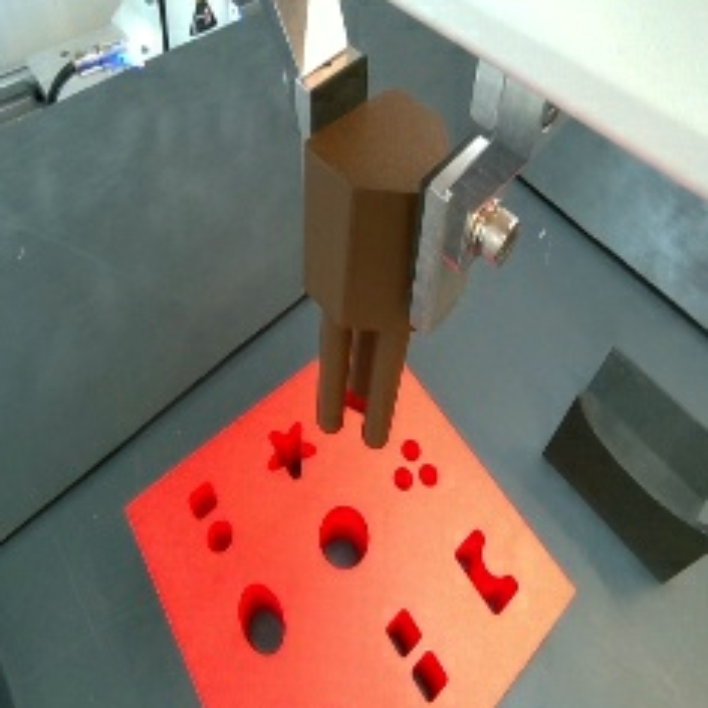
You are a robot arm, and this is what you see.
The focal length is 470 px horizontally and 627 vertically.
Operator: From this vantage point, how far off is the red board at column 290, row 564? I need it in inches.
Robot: 12.9 inches.
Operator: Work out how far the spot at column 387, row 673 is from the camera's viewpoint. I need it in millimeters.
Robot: Its depth is about 300 millimeters.
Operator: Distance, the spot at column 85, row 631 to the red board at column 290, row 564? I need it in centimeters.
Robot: Close to 16.1 centimeters.
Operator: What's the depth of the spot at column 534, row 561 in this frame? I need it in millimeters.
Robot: 338 millimeters from the camera.
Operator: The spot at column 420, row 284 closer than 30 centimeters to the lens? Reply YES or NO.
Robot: YES
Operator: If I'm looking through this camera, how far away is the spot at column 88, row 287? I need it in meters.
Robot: 0.385 meters from the camera.
